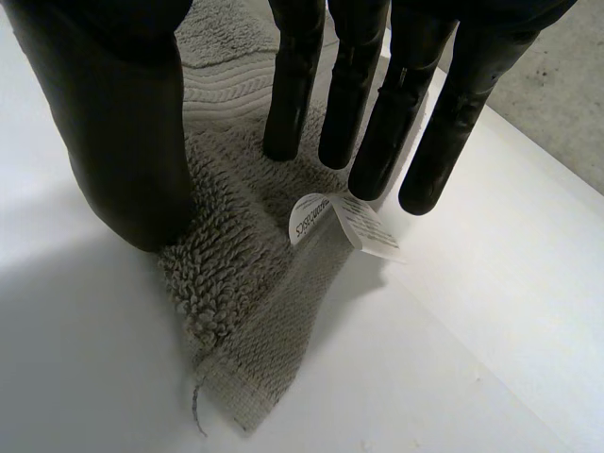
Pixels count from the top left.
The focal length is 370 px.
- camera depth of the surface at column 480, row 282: 187 millimetres
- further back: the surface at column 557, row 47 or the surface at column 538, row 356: the surface at column 557, row 47
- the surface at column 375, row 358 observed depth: 121 millimetres
